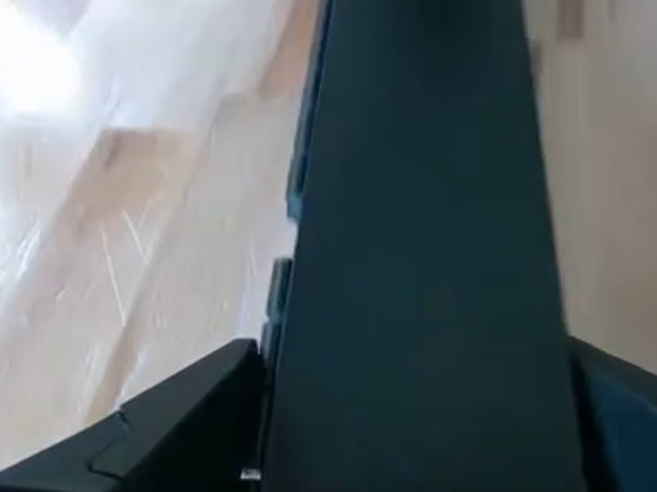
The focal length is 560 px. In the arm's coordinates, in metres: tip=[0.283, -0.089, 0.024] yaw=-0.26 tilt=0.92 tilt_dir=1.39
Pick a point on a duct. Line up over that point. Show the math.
Duct: at (420, 214)
Going straight down, the gripper lands at: (397, 365)
Gap right in the picture: about 0.006 m
Gap up in the picture: about 0.023 m
Picture right, in the arm's axes = (cos(yaw), sin(yaw)) = (cos(-0.26), sin(-0.26)) = (0.966, -0.257)
Picture up, in the arm's axes = (-sin(yaw), cos(yaw)) = (0.257, 0.966)
Move = gap right * picture right + gap up * picture up = 0.006 * (0.966, -0.257) + 0.023 * (0.257, 0.966) = (0.012, 0.021) m
Target = tip + move = (0.283, -0.089) + (0.012, 0.021) = (0.295, -0.068) m
Length of the move = sqrt(0.012^2 + 0.021^2) = 0.024 m
Already lined up (within 0.02 m)? 0.024 >= 0.02, so no
